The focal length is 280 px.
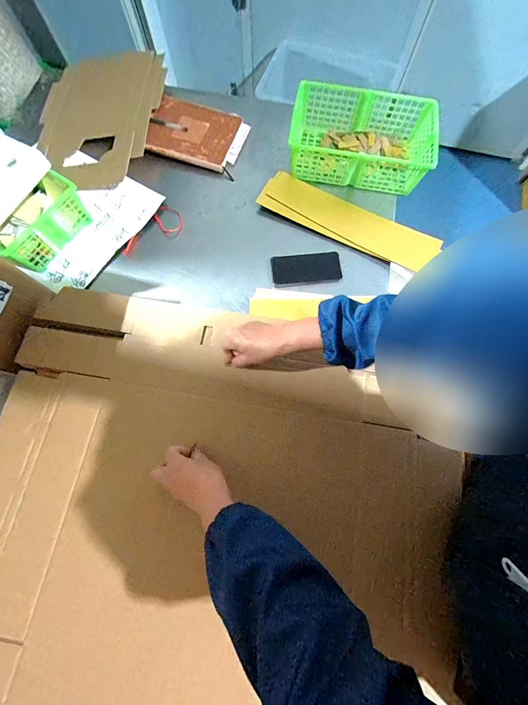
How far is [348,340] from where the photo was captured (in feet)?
1.324

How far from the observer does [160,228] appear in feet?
2.258

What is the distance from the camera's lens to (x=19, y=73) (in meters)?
1.465

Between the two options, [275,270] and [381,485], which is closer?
[381,485]

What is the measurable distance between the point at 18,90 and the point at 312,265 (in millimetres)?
1968

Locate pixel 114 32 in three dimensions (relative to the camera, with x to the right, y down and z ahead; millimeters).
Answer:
(-726, -1547, 1372)

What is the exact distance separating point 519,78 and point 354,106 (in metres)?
1.410

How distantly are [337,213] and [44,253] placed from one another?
0.698 m

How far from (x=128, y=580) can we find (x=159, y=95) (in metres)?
1.044

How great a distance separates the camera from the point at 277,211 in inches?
27.03

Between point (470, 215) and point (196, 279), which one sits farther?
point (470, 215)

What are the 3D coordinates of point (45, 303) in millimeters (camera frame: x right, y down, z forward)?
(-410, -92, 534)

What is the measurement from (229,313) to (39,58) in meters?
2.113

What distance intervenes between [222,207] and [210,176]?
3.54 inches

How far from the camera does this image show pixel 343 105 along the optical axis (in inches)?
27.65

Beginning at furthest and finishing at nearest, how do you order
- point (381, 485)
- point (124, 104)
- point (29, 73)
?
point (29, 73), point (124, 104), point (381, 485)

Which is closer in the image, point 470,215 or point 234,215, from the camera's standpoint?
point 234,215

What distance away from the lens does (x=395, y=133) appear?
737 mm

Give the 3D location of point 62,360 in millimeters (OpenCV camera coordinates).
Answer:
(-367, 15, 516)

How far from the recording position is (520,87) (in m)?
1.437

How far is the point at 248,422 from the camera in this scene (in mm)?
504

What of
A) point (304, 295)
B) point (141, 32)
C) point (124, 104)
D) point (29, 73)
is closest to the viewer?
point (304, 295)

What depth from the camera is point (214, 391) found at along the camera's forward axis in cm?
50.5
